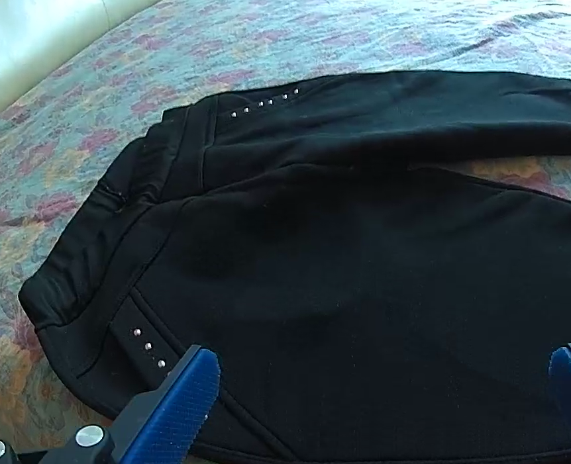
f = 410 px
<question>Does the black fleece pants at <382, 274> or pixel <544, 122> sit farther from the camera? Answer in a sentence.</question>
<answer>Of the black fleece pants at <382, 274> and pixel <544, 122>, the more distant from the viewpoint is pixel <544, 122>.</answer>
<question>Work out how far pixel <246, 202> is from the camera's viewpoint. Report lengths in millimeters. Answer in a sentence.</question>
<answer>From the lens, pixel <246, 202> is about 310 mm away.</answer>
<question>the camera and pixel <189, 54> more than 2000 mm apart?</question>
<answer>nope</answer>
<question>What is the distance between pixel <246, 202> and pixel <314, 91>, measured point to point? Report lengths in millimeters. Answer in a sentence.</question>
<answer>Going straight from pixel <246, 202> to pixel <314, 91> covers 203 mm.</answer>
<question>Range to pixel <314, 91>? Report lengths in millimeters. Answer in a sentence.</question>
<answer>The camera is separated from pixel <314, 91> by 446 mm.</answer>
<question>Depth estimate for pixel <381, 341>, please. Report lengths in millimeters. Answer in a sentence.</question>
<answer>The z-distance from the camera to pixel <381, 341> is 222 mm.</answer>
